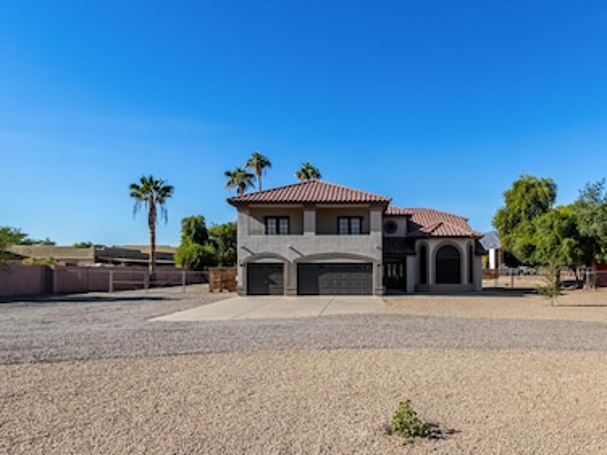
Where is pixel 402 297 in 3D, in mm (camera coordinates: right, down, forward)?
(5831, 4130, 25871)

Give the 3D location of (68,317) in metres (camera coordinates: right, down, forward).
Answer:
(-8.51, 3.32, 17.12)

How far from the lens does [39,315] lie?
1781 centimetres

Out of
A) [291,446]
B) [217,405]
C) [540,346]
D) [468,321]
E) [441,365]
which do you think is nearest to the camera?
[291,446]

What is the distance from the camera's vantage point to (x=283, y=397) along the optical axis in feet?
20.5

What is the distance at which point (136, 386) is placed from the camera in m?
6.96

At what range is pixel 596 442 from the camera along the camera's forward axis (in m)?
4.42

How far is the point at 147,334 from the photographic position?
12325 millimetres

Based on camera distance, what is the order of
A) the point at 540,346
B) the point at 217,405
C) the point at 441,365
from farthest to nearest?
the point at 540,346 > the point at 441,365 > the point at 217,405

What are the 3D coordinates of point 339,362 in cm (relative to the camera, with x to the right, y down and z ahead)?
(71, 256, 844)

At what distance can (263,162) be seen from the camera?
4689 centimetres

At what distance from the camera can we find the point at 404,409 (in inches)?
193

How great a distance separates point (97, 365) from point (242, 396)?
3.60 metres

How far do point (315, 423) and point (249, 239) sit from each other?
2316 centimetres

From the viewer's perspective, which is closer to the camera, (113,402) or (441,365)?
(113,402)

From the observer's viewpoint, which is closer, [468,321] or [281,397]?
[281,397]

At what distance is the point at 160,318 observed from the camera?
1643cm

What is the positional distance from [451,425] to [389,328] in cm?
810

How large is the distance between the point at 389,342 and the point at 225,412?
18.6 feet

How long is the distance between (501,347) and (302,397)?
18.4 feet

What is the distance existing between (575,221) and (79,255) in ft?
165

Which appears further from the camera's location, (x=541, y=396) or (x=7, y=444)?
(x=541, y=396)

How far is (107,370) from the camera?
26.5ft
